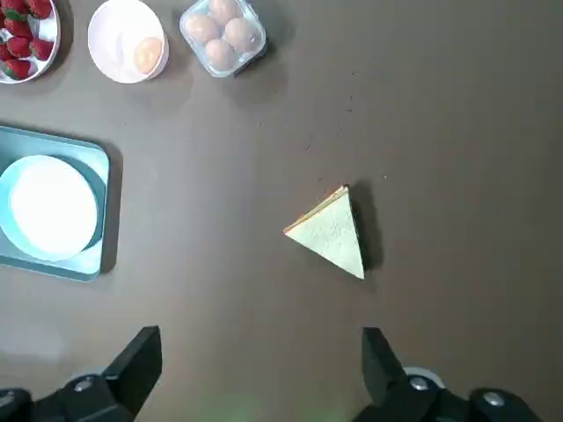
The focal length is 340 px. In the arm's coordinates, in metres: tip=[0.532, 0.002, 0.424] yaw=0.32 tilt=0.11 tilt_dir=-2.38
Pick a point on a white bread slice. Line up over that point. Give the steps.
White bread slice: pixel (325, 230)
Going straight down, the gripper lands at: (302, 204)
Gap right in the picture ≈ 0.038 m
Gap up in the picture ≈ -0.034 m
Picture right, in the arm's axes = (cos(yaw), sin(yaw)) = (cos(0.32), sin(0.32)) = (0.949, 0.315)
Picture up, in the arm's axes = (-sin(yaw), cos(yaw)) = (-0.315, 0.949)
Move = gap right · picture right + gap up · picture up = 0.038 · (0.949, 0.315) + (-0.034) · (-0.315, 0.949) = (0.047, -0.020) m
Target = tip + move = (0.532, 0.002) + (0.047, -0.020) = (0.579, -0.018) m
Distance to move = √(0.047² + (-0.020)²) = 0.051 m
Lined up already (within 0.02 m)? 0.051 ≥ 0.02, so no
